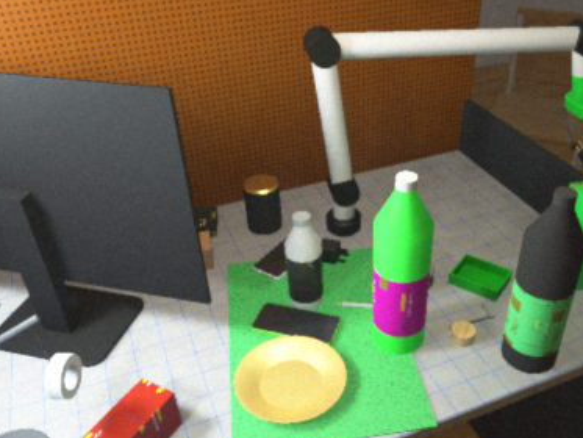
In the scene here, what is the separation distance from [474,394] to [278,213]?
555 millimetres

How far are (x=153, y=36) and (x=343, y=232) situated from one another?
520 millimetres

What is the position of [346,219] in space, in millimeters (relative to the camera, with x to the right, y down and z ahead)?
(114, 2, 1255)

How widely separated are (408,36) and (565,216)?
0.452 m

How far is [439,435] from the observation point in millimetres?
1833

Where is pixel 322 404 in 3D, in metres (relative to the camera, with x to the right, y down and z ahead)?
(0.047, 0.274, 0.892)

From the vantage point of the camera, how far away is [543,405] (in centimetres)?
144.3

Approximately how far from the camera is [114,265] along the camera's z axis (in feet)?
3.191

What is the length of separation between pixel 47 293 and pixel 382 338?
549 mm

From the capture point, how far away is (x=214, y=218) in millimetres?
1307

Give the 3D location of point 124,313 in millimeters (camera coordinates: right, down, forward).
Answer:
(-295, 168, 1100)

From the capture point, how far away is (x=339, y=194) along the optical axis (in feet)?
3.962

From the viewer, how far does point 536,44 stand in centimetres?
110.7

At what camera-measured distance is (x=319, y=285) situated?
3.505ft

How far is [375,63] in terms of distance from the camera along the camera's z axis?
1338mm

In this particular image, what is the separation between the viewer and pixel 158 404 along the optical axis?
2.792ft
